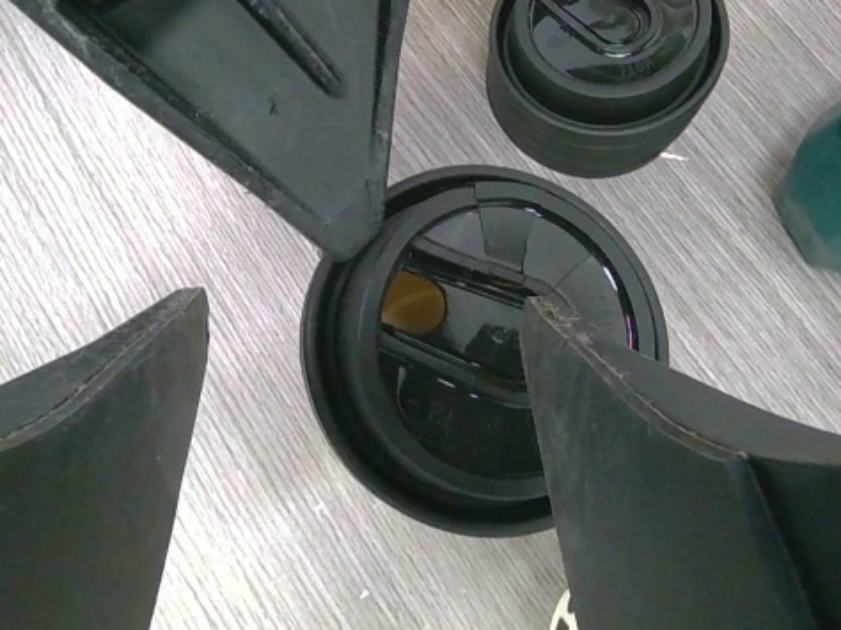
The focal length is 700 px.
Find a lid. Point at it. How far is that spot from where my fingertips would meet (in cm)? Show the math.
Where the fingertips would meet: pixel (360, 315), depth ≈ 14.9 cm
Lid: pixel (412, 325), depth ≈ 16.2 cm
Forward = object depth − fingertip depth = 16.2 − 14.9 = 1.3 cm
Right of the fingertips ≈ 1.2 cm
Down from the fingertips ≈ 0.4 cm
Distance = √(forward² + right² + down²) = √(1.3² + 1.2² + 0.4²) = 1.8 cm
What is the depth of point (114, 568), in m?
0.100
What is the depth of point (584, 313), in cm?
16.4
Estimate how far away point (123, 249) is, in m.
0.288
